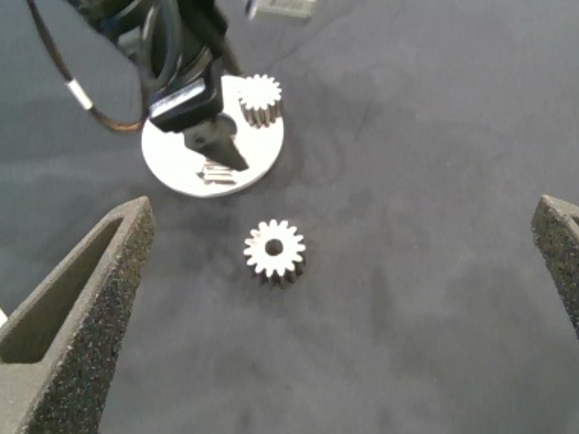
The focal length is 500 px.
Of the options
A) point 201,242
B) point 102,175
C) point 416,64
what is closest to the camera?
point 201,242

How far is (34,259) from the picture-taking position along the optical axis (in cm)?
44.9

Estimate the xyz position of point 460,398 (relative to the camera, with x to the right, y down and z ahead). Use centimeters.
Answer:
(13.3, 14.1, 37.5)

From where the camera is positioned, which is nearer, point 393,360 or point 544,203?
point 544,203

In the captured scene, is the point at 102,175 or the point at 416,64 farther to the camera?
the point at 416,64

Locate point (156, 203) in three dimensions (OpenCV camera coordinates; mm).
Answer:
(-124, -12, 465)

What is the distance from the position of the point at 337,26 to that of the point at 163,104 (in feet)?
0.92

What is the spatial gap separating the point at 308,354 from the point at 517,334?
170 millimetres

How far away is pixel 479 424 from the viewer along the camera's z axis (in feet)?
1.20

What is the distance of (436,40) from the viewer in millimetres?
525

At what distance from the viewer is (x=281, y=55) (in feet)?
1.74

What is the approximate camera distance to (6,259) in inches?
17.77

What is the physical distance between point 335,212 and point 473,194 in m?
0.13

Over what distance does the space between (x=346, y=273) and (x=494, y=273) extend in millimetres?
125

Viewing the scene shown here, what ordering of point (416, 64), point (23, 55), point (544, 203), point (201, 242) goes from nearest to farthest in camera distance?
point (544, 203) < point (201, 242) < point (416, 64) < point (23, 55)

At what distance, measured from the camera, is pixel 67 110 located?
0.52 metres

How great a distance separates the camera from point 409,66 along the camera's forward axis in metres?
0.51

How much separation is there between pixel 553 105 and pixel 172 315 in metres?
0.41

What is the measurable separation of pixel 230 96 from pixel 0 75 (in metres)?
0.27

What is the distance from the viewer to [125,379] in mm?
398

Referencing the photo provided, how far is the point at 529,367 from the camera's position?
0.38 m

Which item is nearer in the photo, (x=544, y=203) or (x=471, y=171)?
(x=544, y=203)

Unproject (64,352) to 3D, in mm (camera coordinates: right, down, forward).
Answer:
(-36, 22, 78)
